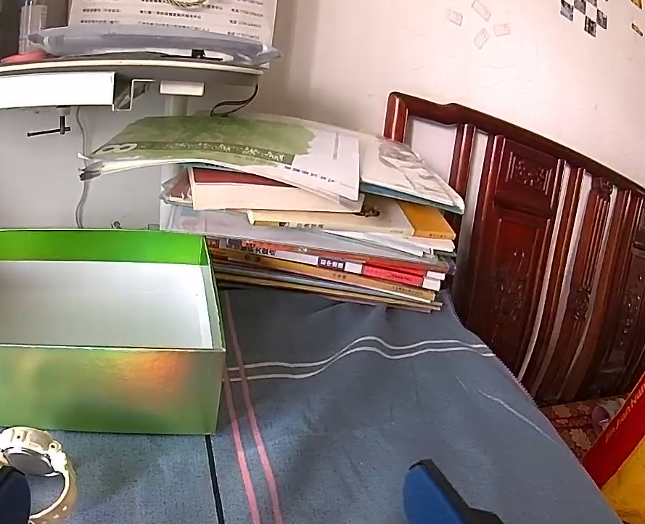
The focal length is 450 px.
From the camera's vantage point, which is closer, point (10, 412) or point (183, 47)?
point (10, 412)

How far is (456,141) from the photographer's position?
75.4cm

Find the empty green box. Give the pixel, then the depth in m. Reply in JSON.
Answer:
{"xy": [41, 387], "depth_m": 0.229}

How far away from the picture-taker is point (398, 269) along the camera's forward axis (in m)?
0.51

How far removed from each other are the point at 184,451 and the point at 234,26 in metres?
0.46

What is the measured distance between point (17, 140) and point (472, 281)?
813 millimetres

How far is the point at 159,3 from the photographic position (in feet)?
1.41

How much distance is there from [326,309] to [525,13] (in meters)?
0.71

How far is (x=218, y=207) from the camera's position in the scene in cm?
41.3

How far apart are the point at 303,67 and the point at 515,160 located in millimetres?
425

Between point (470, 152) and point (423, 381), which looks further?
point (470, 152)

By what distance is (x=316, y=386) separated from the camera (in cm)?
35.0

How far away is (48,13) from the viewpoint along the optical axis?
39.4cm

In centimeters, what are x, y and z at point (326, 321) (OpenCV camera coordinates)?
(0.5, 5.9, 44.3)

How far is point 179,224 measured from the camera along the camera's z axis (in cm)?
42.7

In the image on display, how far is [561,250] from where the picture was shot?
35.12 inches

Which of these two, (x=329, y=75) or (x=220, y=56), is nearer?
(x=220, y=56)

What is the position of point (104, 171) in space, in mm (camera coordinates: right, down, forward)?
(-194, -90, 371)
